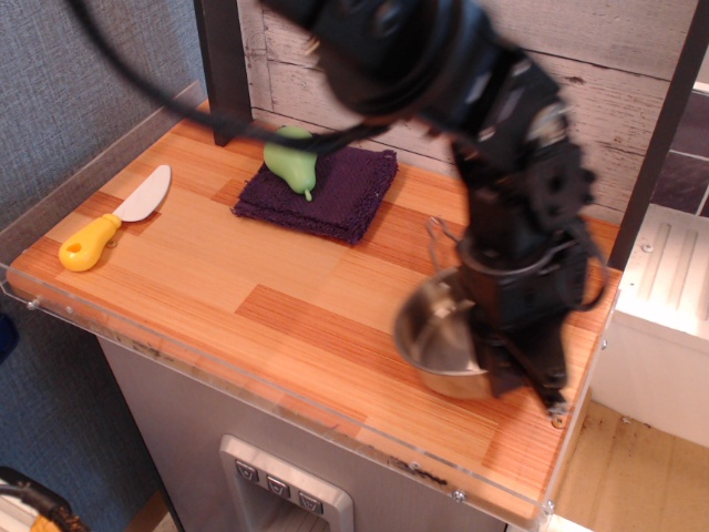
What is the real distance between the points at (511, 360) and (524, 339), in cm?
2.1
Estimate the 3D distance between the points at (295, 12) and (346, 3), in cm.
1.3
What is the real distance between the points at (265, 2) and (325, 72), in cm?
3.1
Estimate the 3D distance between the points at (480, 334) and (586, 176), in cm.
11.2
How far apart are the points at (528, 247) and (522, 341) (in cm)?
5.0
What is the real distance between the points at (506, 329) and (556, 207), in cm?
7.4
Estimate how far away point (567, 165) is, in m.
0.256
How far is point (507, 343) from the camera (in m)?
0.329
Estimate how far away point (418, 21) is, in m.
0.170
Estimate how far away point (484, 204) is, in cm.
27.7
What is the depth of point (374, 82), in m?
0.180
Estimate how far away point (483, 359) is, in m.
0.370
